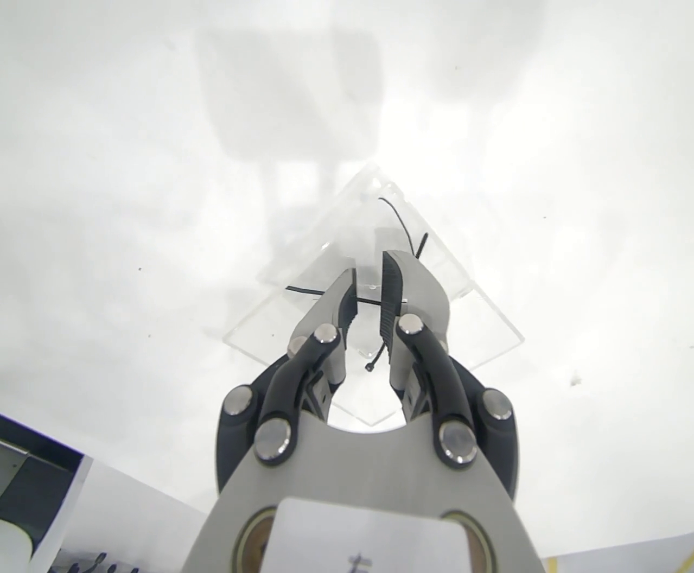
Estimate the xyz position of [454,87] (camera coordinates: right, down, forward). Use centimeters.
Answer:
(4.5, -8.2, 8.9)

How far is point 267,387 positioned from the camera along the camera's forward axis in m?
0.080

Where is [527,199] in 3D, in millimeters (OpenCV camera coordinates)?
(92, -44, 111)

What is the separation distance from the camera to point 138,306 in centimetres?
15.7

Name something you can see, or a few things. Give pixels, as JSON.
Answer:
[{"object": "clear acrylic plate", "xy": [488, 325]}, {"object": "black zip tie", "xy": [402, 227]}]

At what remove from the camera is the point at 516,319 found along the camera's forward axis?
0.496ft

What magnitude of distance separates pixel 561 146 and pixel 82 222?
0.233m

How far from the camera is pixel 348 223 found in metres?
0.123

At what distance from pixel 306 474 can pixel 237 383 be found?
0.515ft

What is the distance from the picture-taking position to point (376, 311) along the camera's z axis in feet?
0.499

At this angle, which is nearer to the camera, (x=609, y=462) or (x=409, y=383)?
(x=409, y=383)

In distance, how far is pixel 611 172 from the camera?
102 millimetres

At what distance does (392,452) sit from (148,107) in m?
0.151

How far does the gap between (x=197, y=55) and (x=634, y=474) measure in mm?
495

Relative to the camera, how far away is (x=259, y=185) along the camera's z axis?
0.115 m

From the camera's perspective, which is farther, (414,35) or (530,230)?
(530,230)

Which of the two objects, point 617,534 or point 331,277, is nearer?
point 331,277

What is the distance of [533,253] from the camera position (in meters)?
0.126
